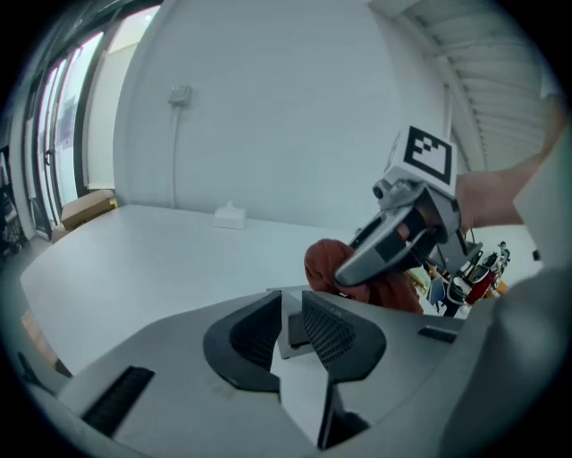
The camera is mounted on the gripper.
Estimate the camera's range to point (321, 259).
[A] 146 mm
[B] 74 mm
[A] 146 mm
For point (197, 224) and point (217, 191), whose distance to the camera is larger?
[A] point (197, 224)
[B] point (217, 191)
[B] point (217, 191)
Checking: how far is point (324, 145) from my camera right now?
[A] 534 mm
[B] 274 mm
[A] 534 mm
